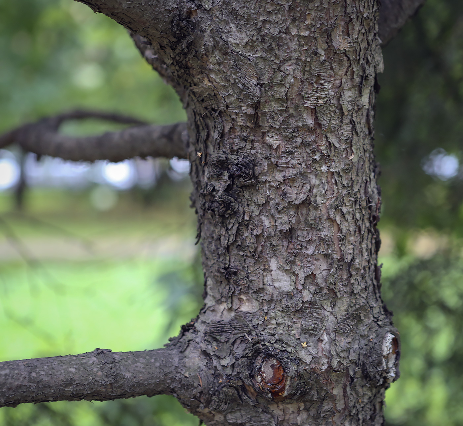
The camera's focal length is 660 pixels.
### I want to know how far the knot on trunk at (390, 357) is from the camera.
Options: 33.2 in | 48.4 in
33.2 in

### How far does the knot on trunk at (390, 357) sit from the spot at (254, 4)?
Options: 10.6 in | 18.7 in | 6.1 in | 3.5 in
18.7 in

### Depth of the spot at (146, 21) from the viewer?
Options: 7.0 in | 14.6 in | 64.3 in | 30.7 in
30.7 in

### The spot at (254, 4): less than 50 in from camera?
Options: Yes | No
Yes

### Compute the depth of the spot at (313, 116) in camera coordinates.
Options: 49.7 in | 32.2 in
32.2 in

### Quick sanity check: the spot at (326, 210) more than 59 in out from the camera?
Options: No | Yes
No

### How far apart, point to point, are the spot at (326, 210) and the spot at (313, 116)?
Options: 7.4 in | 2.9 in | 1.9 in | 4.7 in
4.7 in

